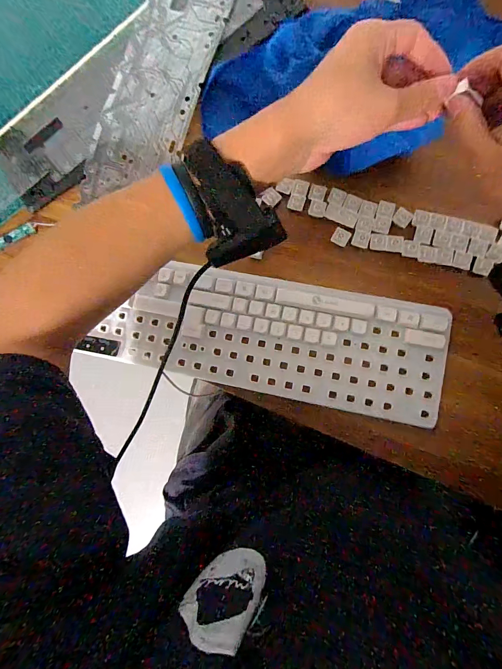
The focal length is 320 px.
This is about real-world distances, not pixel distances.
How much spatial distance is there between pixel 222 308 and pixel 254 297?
39 millimetres

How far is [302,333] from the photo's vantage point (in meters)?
0.351

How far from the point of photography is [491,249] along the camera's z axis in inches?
13.29

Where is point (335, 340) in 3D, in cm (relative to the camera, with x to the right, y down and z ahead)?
(9.2, 0.7, 34.7)

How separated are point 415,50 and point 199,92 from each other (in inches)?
9.63

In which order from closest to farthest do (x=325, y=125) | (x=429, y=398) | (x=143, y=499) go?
(x=325, y=125) < (x=429, y=398) < (x=143, y=499)

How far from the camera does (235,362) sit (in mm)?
359

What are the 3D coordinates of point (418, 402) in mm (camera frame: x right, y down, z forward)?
(175, 72, 332)

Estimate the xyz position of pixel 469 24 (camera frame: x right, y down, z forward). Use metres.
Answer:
(0.252, -0.356, 0.365)

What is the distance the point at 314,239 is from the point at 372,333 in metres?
0.126

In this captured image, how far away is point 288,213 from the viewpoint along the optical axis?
1.216 ft

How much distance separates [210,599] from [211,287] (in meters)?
0.277

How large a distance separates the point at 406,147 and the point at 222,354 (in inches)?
11.40

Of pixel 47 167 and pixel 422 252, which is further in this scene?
pixel 47 167

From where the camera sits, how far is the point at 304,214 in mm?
368

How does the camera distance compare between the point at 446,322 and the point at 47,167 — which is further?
the point at 47,167

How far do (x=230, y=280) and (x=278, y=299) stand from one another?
0.059 metres

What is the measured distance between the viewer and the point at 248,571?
0.822ft

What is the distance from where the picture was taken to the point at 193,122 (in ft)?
1.264

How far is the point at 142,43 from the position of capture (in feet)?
1.304

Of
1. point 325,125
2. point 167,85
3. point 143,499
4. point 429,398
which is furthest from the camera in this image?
point 143,499

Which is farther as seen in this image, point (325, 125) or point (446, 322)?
point (446, 322)

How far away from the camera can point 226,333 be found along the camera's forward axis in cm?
36.2
